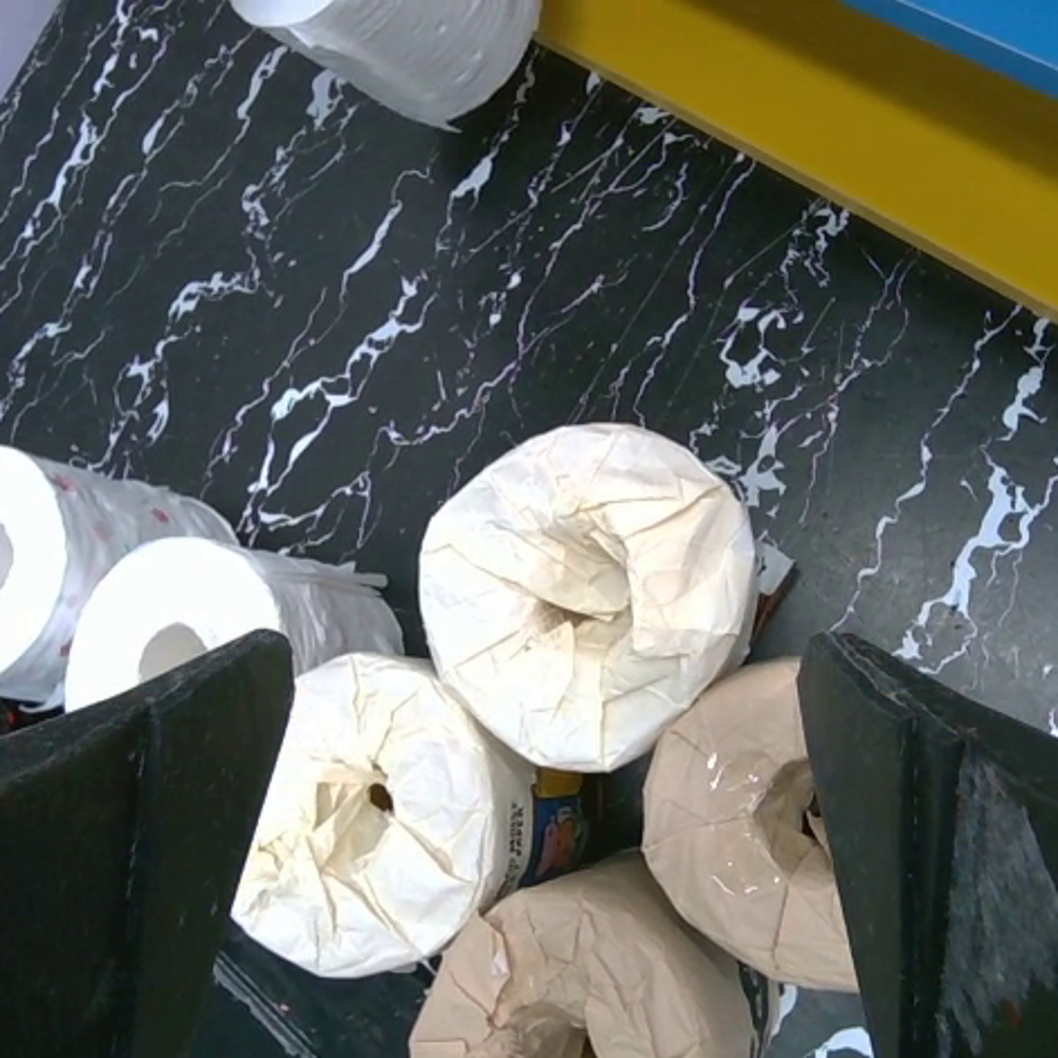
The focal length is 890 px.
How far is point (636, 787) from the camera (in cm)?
39.2
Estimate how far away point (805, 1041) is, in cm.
35.7
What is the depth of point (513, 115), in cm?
47.8
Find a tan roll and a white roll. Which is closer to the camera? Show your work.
Tan roll: pixel (733, 854), depth ≈ 26.8 cm
White roll: pixel (178, 596), depth ≈ 36.5 cm
Depths: 26.8 < 36.5
Closer: tan roll
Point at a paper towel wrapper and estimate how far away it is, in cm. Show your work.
Position in the image: (587, 571)
Opposite edges: (468, 701), (709, 472)
Size in pixels = √((709 − 468)² + (701 − 472)²) = 332 px
Real size ≈ 11.0 cm
Depth = focal length × real size ÷ size in pixels = 890 × 11.0 ÷ 332 = 29.5 cm
